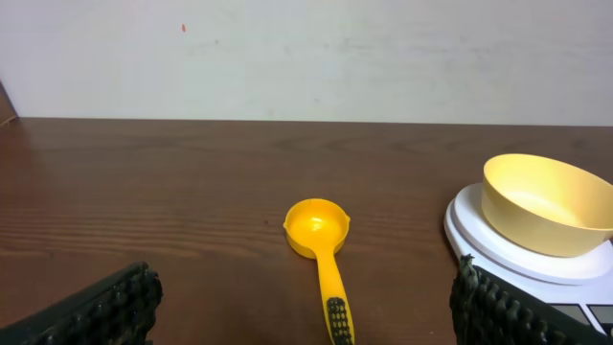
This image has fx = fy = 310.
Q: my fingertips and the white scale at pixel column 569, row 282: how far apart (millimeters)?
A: About 282 millimeters.
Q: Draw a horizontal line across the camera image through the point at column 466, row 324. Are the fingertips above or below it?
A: Above.
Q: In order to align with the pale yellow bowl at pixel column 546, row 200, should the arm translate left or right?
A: Right.
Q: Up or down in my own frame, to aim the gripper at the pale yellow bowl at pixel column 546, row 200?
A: Down.
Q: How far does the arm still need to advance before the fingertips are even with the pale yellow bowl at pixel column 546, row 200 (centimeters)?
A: About 21.1 centimeters.
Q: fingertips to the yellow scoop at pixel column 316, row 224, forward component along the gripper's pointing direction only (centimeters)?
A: About 21.8 centimeters.
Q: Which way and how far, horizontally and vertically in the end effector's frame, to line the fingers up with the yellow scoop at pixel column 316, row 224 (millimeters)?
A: Right: 9 millimeters and down: 134 millimeters.
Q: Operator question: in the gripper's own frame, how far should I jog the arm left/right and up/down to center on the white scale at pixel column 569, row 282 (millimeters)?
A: Right: 221 millimeters and down: 125 millimeters.
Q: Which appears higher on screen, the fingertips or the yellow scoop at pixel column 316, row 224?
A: The yellow scoop at pixel column 316, row 224.
